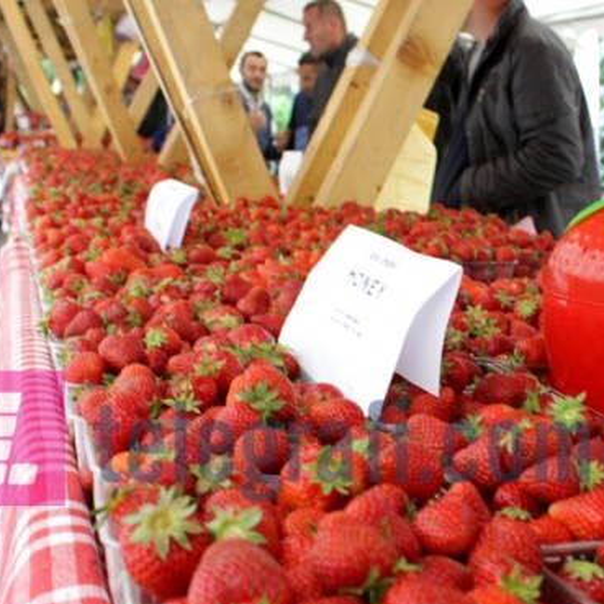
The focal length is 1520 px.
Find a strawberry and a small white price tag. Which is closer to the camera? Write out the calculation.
Strawberry: pixel (164, 545), depth ≈ 59.5 cm
Small white price tag: pixel (372, 318), depth ≈ 81.7 cm
Compare the depths: 59.5 < 81.7
Closer: strawberry
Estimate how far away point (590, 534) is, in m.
0.659
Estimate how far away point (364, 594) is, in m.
0.598
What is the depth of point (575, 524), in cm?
66.4
